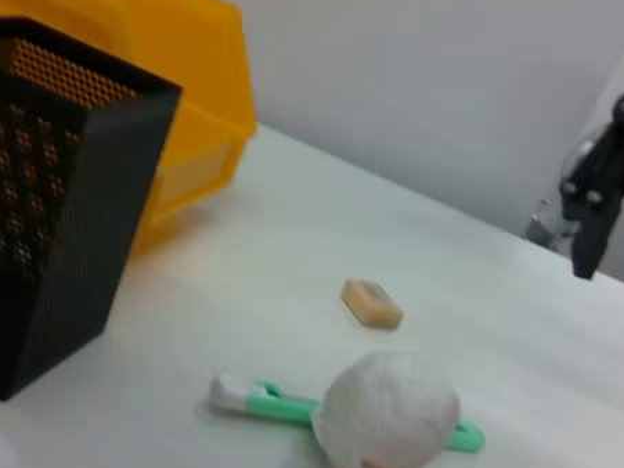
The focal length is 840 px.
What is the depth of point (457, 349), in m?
0.461
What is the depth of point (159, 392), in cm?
32.7
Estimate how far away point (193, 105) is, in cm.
49.1
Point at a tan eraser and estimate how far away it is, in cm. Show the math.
Location: (370, 303)
Opposite edges: (346, 281), (394, 329)
Apparent size = √((394 - 346)² + (329 - 281)²) = 68 px
Physical size ≈ 3.7 cm
Distance = focal length × physical size / apparent size = 840 × 3.7 / 68 = 45.7 cm
